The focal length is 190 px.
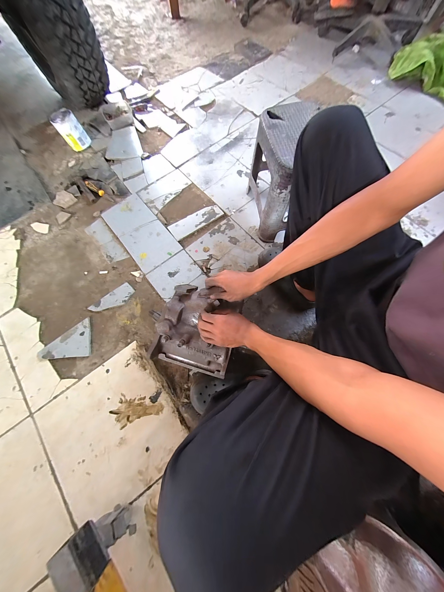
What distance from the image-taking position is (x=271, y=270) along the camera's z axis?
1.335ft

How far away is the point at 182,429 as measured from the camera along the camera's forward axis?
23.80 inches

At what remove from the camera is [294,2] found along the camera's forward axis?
1298mm

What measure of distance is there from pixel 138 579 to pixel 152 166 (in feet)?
4.818

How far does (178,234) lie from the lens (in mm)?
827

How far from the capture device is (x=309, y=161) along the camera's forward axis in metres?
0.348

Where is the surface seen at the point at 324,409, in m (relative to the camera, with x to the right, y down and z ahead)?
(0.116, 0.129, 0.216)

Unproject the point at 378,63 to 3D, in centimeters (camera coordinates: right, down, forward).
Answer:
(93.6, -139.1, 114.3)

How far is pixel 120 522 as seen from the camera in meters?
0.495

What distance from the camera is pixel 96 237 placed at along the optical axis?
2.754 feet

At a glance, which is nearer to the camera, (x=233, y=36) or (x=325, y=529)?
(x=325, y=529)

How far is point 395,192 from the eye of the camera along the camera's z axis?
26.0cm

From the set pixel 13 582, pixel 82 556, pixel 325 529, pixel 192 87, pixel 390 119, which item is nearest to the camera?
pixel 325 529

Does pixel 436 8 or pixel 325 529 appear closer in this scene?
pixel 325 529

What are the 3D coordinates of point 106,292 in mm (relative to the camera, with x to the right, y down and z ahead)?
(-461, -15, 759)

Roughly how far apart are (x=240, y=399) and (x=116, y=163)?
1227 mm

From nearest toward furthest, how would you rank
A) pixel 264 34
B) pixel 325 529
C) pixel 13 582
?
pixel 325 529
pixel 13 582
pixel 264 34

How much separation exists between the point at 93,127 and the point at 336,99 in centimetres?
133.4

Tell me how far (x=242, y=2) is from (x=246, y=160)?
1.365 metres

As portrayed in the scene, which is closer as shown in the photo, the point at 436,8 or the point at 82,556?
the point at 82,556

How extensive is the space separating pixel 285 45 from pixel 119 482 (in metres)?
2.306

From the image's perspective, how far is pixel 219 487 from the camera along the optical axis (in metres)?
0.152

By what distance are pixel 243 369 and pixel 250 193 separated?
74.4cm
